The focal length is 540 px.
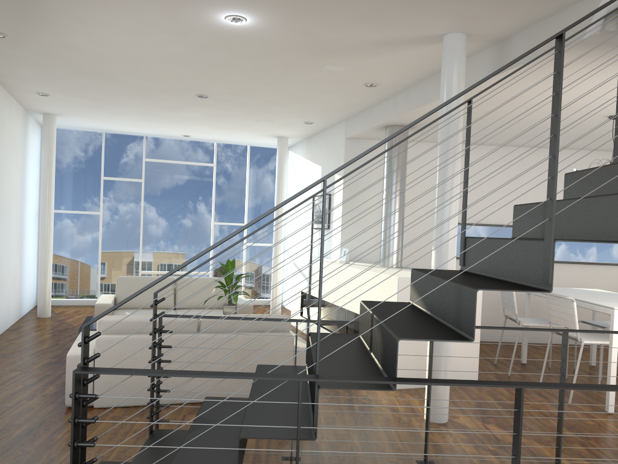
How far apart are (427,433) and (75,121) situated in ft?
19.3

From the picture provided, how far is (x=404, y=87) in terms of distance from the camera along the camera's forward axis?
451 cm

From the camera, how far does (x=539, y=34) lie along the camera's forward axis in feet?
10.0

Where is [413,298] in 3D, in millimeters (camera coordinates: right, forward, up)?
(498, 2545, -251)

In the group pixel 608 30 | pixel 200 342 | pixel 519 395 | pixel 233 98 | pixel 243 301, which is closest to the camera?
pixel 519 395

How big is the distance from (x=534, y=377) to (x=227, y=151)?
5.29 meters

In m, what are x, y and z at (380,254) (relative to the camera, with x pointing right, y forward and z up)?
(0.69, 5.20, -0.08)

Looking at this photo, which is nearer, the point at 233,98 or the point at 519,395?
the point at 519,395

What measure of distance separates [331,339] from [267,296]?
5.88 meters

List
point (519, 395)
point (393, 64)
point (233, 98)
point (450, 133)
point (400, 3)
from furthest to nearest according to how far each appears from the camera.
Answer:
point (233, 98)
point (393, 64)
point (450, 133)
point (400, 3)
point (519, 395)

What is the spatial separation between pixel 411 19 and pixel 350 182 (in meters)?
2.92

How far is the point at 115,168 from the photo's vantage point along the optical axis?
7.51 m

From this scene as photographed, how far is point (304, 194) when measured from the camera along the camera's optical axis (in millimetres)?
7275

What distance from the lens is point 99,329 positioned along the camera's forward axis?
11.1 feet

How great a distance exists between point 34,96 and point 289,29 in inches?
134

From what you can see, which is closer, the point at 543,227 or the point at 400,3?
the point at 543,227

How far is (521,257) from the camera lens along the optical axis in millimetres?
1940

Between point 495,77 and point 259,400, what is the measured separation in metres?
2.58

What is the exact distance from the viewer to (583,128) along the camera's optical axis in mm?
4901

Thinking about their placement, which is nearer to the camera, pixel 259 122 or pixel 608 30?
pixel 608 30

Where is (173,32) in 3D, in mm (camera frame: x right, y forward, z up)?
(-876, 3461, 1381)

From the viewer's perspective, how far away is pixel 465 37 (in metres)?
3.28

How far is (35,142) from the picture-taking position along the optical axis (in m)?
6.78
